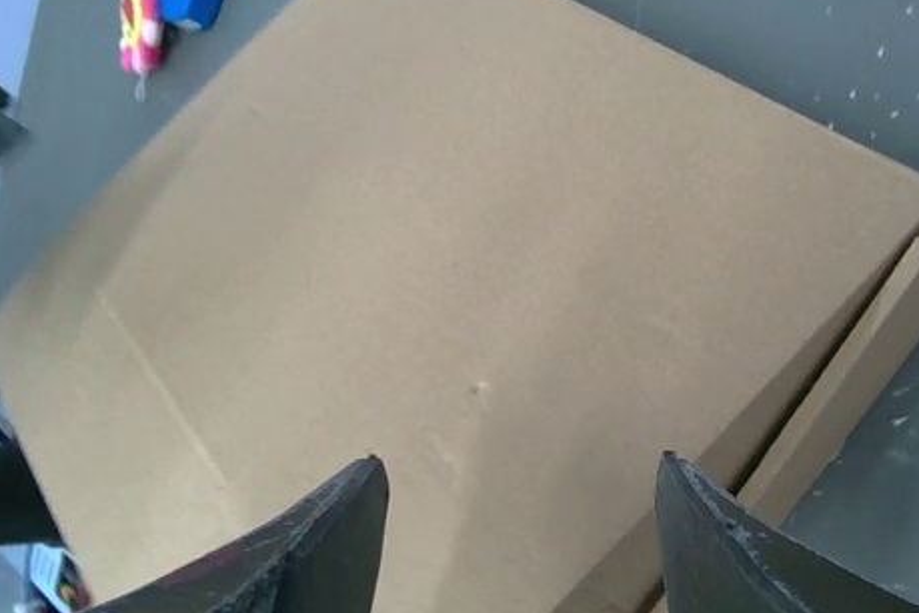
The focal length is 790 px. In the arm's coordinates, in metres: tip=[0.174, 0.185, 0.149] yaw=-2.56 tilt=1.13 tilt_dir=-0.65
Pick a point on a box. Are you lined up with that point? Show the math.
Box: at (457, 233)
Going straight down, the gripper lands at: (630, 474)
Error right in the picture: about -0.059 m
Error up in the picture: about 0.071 m
Picture right, in the arm's axes = (cos(yaw), sin(yaw)) = (cos(-2.56), sin(-2.56)) = (-0.836, -0.549)
Picture up, in the arm's axes = (-sin(yaw), cos(yaw)) = (0.549, -0.836)
Move = error right * picture right + error up * picture up = -0.059 * (-0.836, -0.549) + 0.071 * (0.549, -0.836) = (0.088, -0.027) m
New position = tip + move = (0.174, 0.185) + (0.088, -0.027) = (0.262, 0.158) m
Length of the move = sqrt(0.088^2 + (-0.027)^2) = 0.092 m
Lined up (within 0.02 m)? 0.092 >= 0.02, so no
